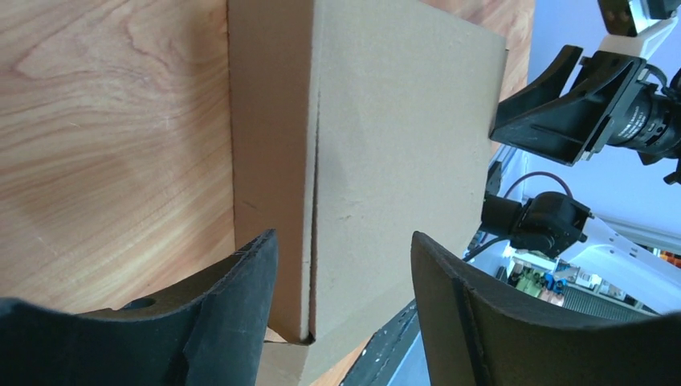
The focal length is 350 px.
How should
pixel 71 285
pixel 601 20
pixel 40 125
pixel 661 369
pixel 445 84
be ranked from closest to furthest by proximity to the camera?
pixel 661 369 → pixel 40 125 → pixel 71 285 → pixel 445 84 → pixel 601 20

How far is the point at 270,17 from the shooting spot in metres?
0.155

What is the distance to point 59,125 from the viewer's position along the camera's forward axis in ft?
0.437

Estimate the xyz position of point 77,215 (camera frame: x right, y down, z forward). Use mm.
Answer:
(-115, 8, 146)

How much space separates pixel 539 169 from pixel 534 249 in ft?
1.265

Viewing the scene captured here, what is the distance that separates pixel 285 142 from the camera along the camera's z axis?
16.3cm

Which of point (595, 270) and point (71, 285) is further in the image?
point (595, 270)

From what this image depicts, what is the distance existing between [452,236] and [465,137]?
10.1 centimetres

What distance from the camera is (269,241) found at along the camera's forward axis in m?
0.130

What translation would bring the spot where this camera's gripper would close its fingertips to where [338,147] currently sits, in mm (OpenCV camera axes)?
(-3, -41, 21)

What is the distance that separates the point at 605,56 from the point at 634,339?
363 millimetres

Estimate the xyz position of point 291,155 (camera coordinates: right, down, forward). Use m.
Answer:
(-0.026, -0.019, 0.162)

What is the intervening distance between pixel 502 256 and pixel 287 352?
776 mm

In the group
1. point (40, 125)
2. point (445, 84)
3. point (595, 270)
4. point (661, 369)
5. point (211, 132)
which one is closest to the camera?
point (661, 369)

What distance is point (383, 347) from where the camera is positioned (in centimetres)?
44.3

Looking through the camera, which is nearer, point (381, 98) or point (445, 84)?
point (381, 98)

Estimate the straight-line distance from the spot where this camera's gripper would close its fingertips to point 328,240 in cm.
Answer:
3.3

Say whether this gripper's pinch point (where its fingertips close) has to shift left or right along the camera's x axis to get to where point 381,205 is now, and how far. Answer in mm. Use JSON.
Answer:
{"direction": "right", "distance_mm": 23}

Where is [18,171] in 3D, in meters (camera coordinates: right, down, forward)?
(-0.122, -0.009, 0.128)

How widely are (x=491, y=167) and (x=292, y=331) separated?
20.61 inches

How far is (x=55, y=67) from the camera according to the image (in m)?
0.128

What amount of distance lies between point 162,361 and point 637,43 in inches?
15.97

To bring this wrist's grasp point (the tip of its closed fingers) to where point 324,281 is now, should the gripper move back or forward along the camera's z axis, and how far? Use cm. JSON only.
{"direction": "forward", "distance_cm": 3.8}

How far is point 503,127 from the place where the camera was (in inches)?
12.90

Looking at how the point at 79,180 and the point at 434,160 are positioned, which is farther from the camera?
the point at 434,160

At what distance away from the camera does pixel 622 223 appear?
2.544 feet

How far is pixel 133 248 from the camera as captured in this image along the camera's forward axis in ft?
0.553
